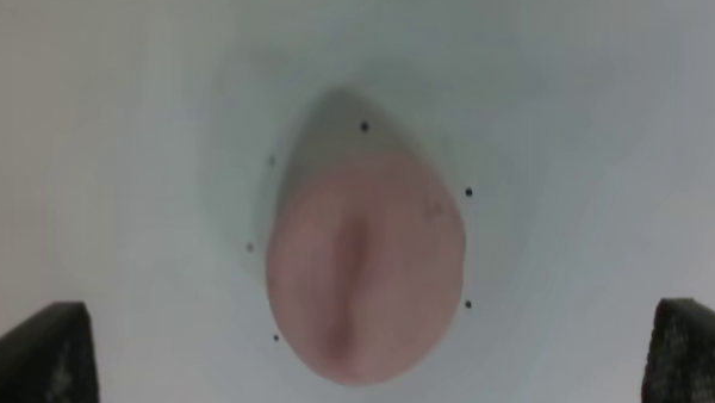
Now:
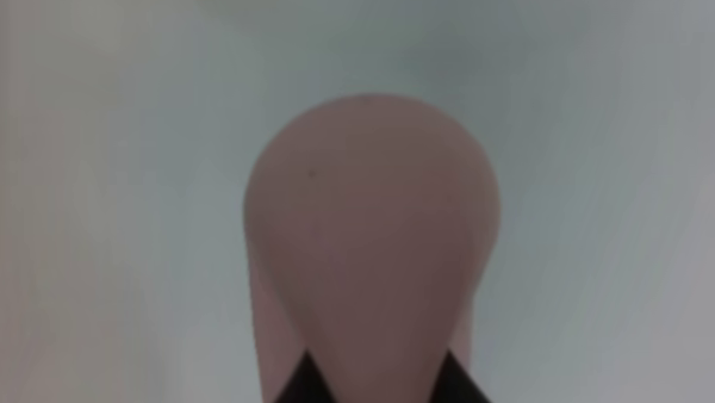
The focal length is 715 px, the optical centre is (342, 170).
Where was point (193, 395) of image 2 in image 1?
[140, 279]
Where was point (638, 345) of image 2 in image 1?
[675, 219]
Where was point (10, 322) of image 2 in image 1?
out of view
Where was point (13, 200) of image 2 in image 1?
out of view
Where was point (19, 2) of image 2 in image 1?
out of view
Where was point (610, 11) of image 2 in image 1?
out of view
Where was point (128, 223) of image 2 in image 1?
[58, 66]
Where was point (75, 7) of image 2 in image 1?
out of view
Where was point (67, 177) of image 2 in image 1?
out of view
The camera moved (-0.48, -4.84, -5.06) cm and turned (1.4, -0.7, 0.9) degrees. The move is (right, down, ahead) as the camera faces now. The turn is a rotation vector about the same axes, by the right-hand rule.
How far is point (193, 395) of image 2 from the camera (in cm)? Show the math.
Match in image 1: (140, 279)
Lens distortion: small
Corrected for the turn = (140, 279) rotated by (-1.4, 0.7, -0.9) degrees = (150, 300)
Disparity in y = 300 - 395 = -95 px
Pixels from centre = 300 - 170 = 130 px
Depth = (focal length · move down - pixels from centre · move ahead) / disparity = (715 · (-4.84) - 130 · (-5.06)) / (-95) = (-3460.6 - (-657.8)) / (-95) = -2802.8 / (-95) = 29.5 cm
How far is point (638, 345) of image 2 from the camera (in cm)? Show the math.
Match in image 1: (675, 219)
Lens distortion: small
Corrected for the turn = (675, 219) rotated by (-1.4, 0.7, -0.9) degrees = (687, 232)
Disparity in y = 232 - 345 = -113 px
Pixels from centre = 232 - 170 = 62 px
Depth = (focal length · move down - pixels from centre · move ahead) / disparity = (715 · (-4.84) - 62 · (-5.06)) / (-113) = (-3460.6 - (-313.72)) / (-113) = -3146.88 / (-113) = 27.8 cm
